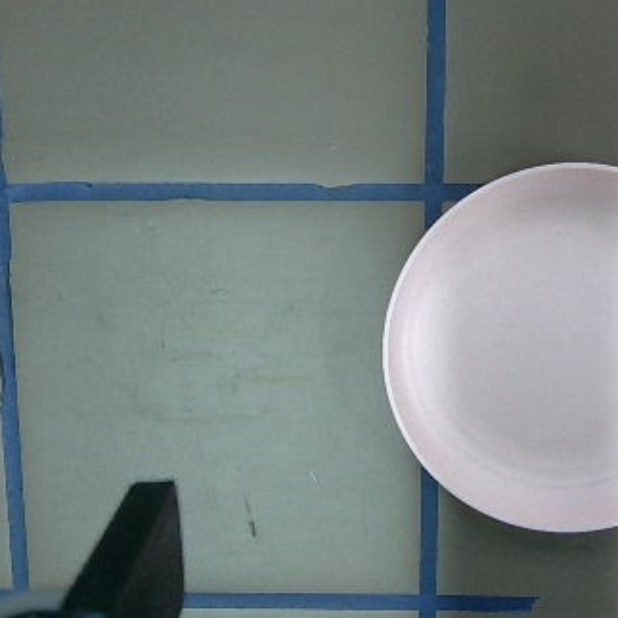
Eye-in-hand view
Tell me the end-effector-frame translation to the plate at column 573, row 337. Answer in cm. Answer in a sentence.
In the tool frame, the offset from the fingertips to the plate at column 573, row 337 is 8.4cm to the right, 5.6cm down and 32.3cm forward.

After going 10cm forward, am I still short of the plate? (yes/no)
yes

